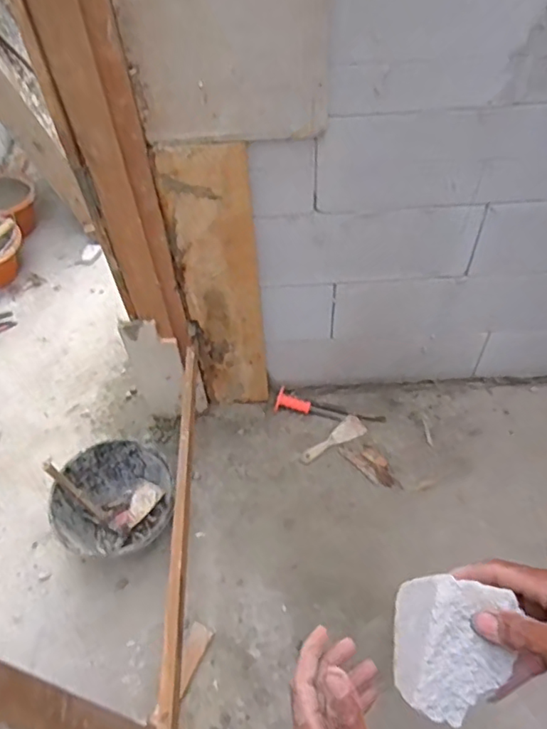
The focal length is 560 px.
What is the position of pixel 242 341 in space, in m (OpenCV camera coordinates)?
(-0.077, -0.056, 1.390)

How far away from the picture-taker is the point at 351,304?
1378mm

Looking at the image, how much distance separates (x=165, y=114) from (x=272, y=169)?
0.213 meters

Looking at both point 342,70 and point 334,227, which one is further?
point 334,227

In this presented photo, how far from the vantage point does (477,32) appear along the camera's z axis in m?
0.888

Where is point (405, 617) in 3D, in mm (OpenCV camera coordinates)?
(103, 197, 438)

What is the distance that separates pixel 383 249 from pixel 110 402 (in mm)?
901

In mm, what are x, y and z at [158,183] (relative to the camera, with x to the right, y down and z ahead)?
(-209, -330, 1032)

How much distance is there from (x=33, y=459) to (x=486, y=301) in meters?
1.261

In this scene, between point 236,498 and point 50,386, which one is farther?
point 50,386

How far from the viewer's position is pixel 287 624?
128.9 cm

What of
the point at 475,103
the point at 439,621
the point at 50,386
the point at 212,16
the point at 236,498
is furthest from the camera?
the point at 50,386

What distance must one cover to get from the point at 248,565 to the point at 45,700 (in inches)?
35.22

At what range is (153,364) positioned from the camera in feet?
4.518

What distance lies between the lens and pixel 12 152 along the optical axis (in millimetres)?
2290

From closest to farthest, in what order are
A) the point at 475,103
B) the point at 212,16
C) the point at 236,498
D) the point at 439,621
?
1. the point at 439,621
2. the point at 212,16
3. the point at 475,103
4. the point at 236,498

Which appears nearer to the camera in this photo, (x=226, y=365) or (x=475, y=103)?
(x=475, y=103)

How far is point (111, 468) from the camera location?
1.399 meters

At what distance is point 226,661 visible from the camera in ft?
3.994

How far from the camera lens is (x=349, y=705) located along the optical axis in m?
0.393

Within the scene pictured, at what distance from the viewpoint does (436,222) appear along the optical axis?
47.56 inches

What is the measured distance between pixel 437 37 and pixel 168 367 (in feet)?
2.918

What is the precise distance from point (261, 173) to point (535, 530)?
3.468 ft
